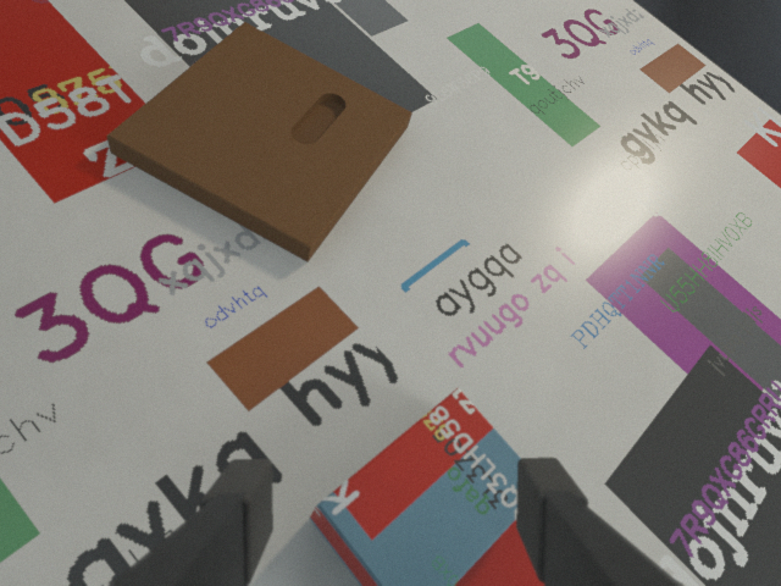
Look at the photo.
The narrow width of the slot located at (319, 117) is 1.1 centimeters.
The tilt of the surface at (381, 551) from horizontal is 0°.
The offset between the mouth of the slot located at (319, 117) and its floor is 0.4 centimeters.
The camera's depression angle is 57°.
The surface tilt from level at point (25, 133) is 0°.
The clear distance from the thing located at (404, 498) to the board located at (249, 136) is 7.0 centimeters.
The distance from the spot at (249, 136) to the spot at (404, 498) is 14.5 centimeters.
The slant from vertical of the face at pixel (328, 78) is 90°.
